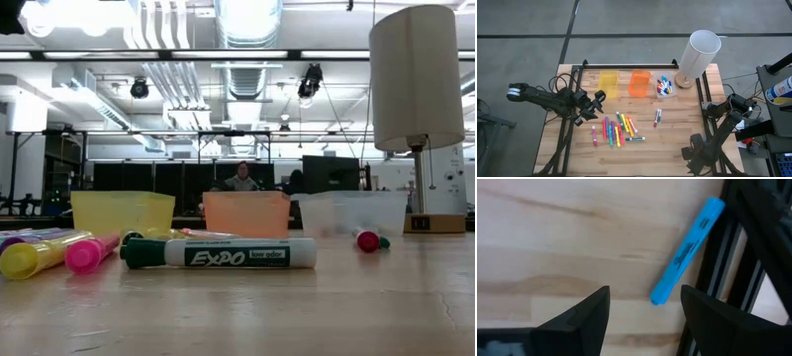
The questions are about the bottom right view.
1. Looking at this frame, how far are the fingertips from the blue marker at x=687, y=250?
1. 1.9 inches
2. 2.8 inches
2.
